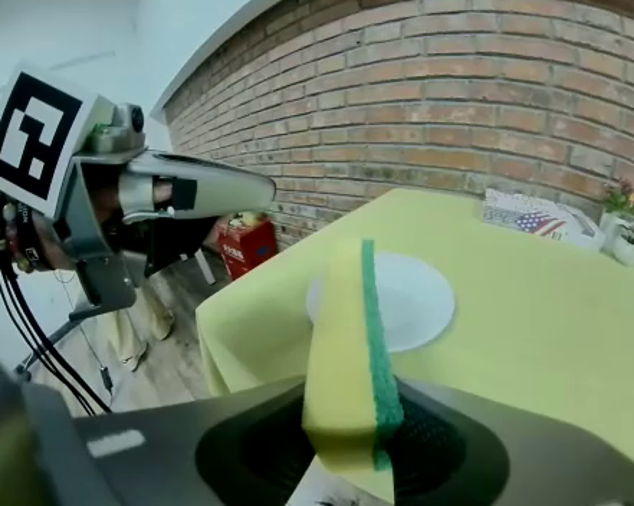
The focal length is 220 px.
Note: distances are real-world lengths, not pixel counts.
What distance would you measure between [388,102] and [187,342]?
151.4 cm

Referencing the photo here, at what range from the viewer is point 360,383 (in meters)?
0.071

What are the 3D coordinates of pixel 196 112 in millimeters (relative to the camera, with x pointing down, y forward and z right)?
(-903, 1242, -803)

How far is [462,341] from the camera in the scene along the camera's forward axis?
0.155 meters

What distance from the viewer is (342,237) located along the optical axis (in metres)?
0.364

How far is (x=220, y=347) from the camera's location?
0.679ft

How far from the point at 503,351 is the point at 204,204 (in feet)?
0.851

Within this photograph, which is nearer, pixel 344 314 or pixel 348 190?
pixel 344 314

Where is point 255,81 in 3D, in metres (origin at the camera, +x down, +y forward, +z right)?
(-0.728, 0.811, -0.286)

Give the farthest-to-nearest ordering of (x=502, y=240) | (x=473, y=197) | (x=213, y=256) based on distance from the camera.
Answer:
(x=213, y=256)
(x=473, y=197)
(x=502, y=240)

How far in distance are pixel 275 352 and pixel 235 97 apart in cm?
118.4

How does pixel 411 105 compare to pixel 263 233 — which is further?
pixel 263 233

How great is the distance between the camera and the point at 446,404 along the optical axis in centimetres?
5.5

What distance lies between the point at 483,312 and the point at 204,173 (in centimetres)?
26.7

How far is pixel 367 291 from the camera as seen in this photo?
113 millimetres

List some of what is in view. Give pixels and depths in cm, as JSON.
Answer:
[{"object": "sponge", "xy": [344, 374], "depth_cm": 7.7}, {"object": "plate", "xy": [414, 301], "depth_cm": 20.1}]

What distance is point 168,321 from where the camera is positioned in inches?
50.39

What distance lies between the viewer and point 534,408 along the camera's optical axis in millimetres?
85
